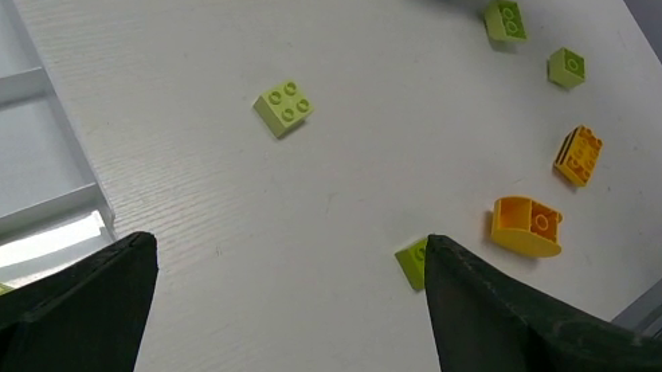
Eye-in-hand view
If the camera stays put, does the orange-yellow lego located at column 580, row 148 need to go right or left to end up horizontally centred?
left
Relative position in the image: is the lime green lego located at column 282, row 106 right or left of the orange-yellow lego located at column 580, row 148?
left
Is a finger opening of 7.3 centimeters too small for the orange-yellow lego located at column 580, row 148?
no
Is the lime green lego located at column 282, row 106 narrow enough to be grasped by fingers that can open only to 8 centimeters?
yes
